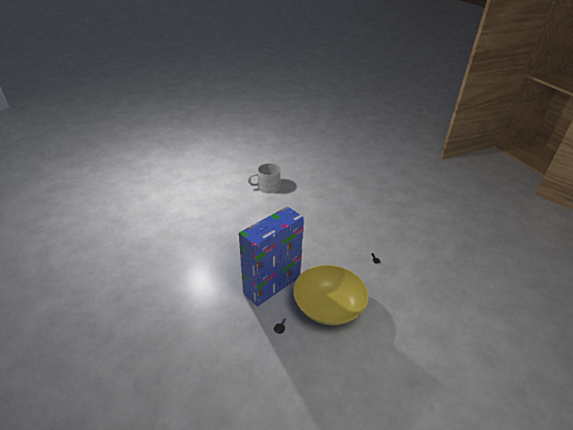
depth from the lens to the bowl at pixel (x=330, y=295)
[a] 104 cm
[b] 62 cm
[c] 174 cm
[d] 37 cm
a
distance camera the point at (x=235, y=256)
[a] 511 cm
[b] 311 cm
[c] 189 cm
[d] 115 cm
d
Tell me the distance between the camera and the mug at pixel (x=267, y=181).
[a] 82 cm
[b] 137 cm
b
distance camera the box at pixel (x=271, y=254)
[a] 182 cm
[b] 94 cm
b
